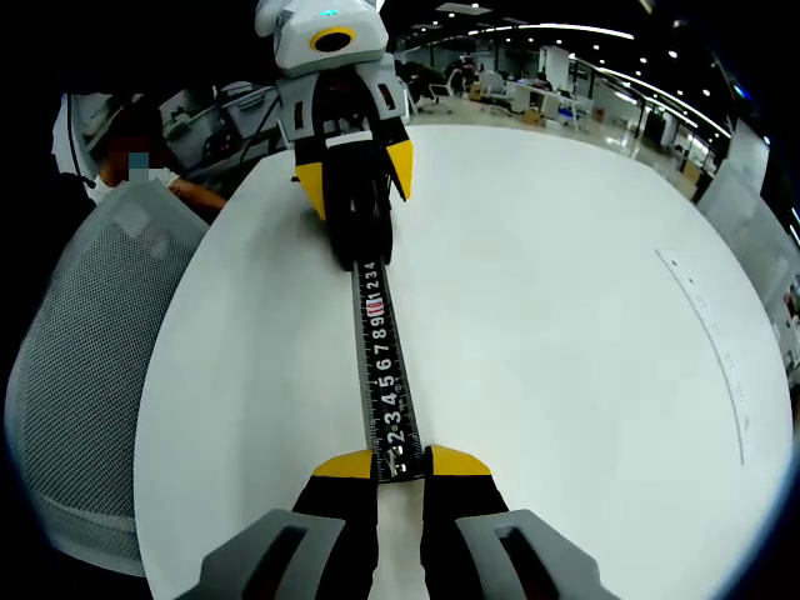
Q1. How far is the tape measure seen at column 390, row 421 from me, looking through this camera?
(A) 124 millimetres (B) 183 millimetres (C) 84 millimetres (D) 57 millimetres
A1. (A)

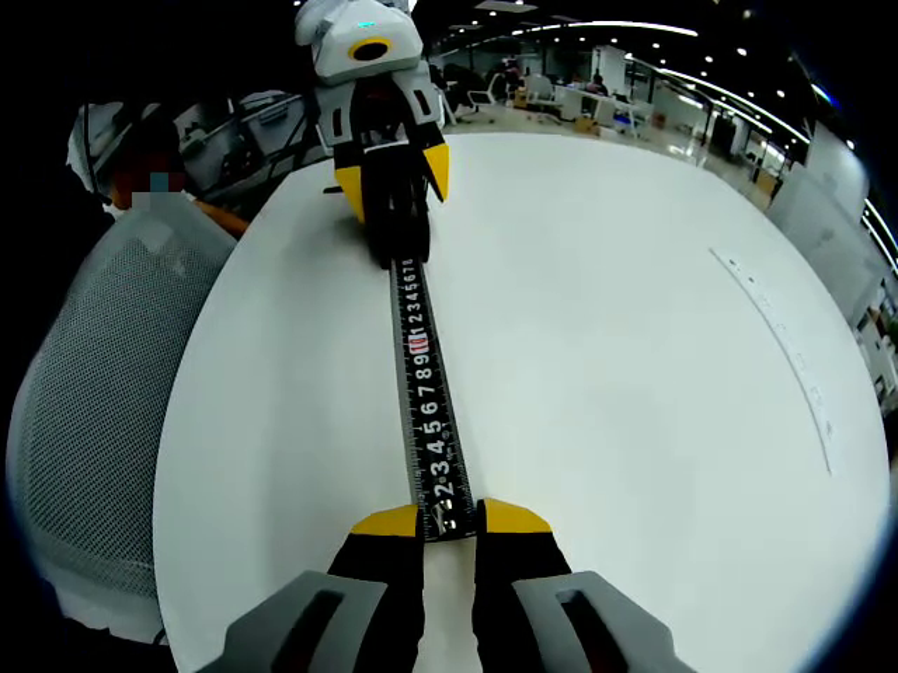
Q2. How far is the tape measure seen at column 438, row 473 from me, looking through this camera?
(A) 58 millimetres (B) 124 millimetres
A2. (B)

